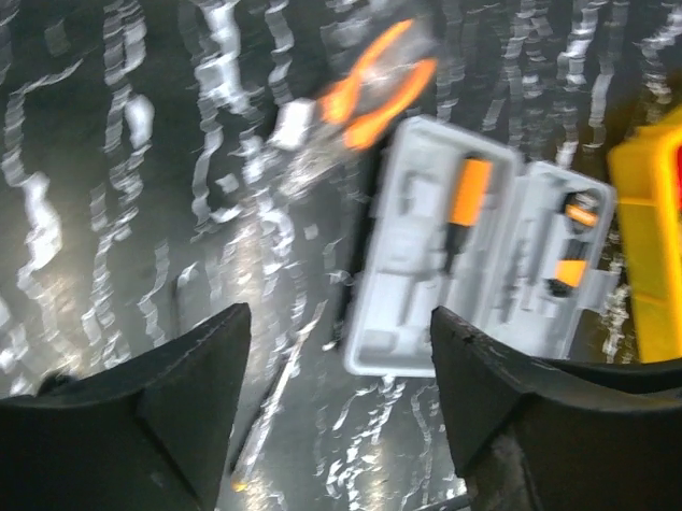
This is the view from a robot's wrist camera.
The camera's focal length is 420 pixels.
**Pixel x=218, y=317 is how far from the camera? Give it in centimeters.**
12.3

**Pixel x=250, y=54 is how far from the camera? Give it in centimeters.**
27.2

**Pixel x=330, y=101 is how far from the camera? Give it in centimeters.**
28.0

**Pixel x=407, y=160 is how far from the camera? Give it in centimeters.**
32.1

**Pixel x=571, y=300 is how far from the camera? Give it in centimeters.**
41.8

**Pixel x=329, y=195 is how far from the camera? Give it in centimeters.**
31.4

